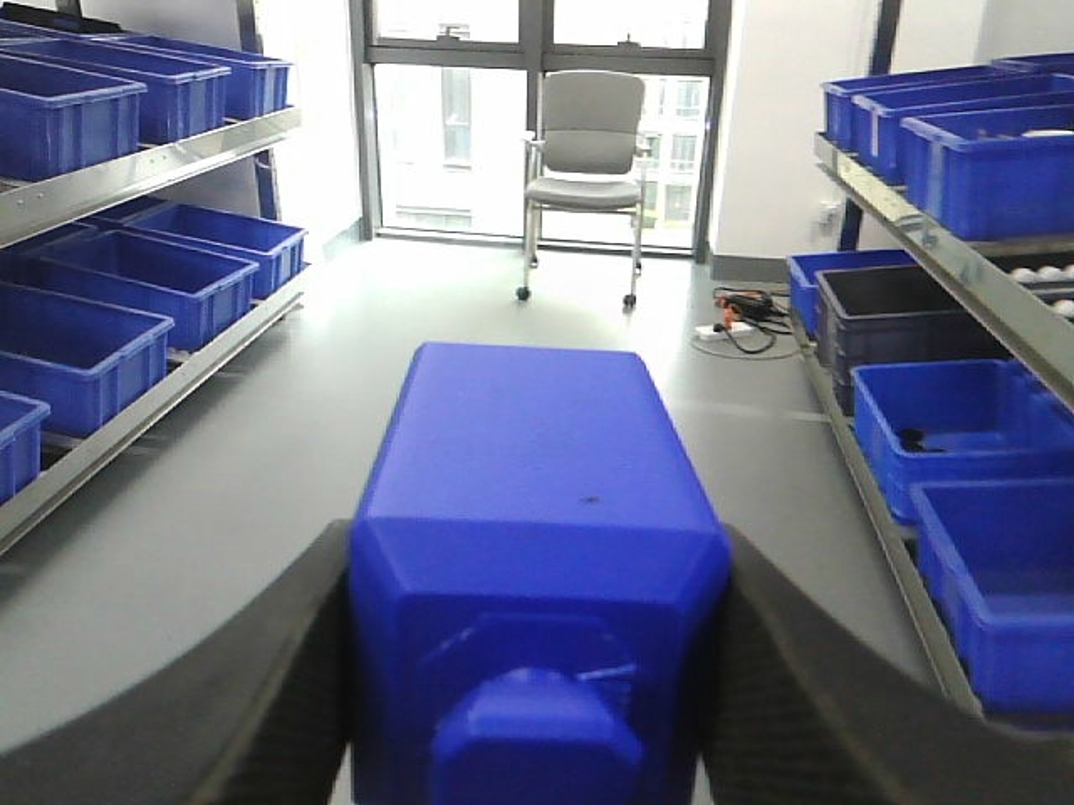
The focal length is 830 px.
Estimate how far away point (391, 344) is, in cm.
289.6
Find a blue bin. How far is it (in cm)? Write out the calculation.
Pixel: (539, 544)
Edge pixels: (351, 574), (727, 574)
Size in pixels = 727 − 351 = 376 px
Physical size ≈ 4.5 cm
Depth = focal length × physical size / size in pixels = 830 × 4.5 / 376 = 9.9 cm
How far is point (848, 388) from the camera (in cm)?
199.9
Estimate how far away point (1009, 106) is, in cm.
173.9
